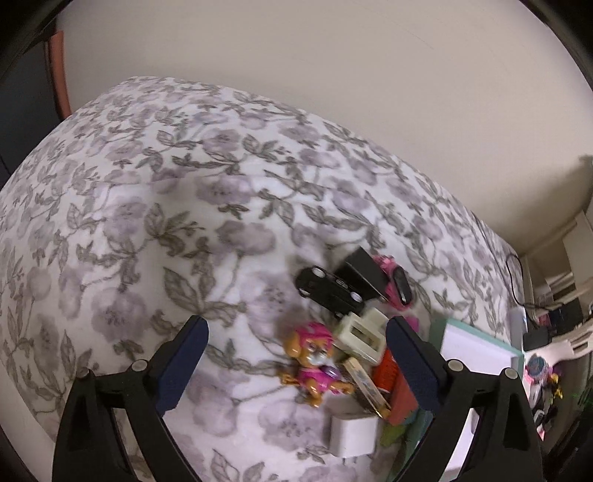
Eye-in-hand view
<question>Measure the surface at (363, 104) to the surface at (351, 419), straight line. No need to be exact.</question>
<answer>Approximately 19 in</answer>
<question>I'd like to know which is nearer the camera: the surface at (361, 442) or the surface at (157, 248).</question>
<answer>The surface at (361, 442)</answer>
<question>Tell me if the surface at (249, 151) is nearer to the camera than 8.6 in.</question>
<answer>No</answer>
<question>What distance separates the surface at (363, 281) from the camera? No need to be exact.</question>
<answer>Approximately 9 in</answer>
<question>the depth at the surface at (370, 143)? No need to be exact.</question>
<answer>Approximately 16 in</answer>
